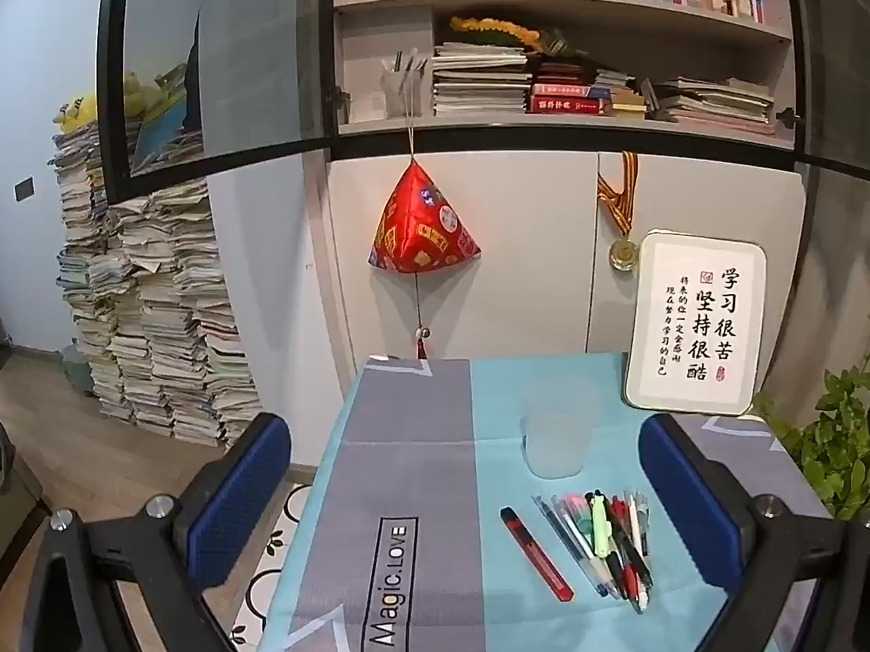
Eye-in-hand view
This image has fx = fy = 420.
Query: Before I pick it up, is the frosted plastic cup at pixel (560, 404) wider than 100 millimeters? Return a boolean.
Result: False
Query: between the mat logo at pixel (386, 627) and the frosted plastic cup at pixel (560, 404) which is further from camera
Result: The frosted plastic cup.
